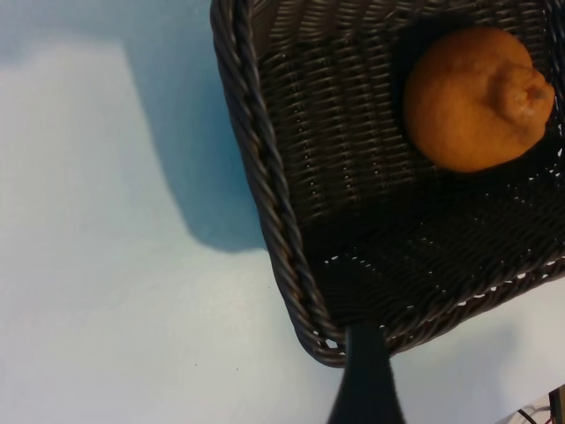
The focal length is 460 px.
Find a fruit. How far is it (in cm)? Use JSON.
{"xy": [477, 96], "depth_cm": 27.8}
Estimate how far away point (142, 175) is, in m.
0.284
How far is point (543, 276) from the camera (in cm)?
28.4
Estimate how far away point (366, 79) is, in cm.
30.7
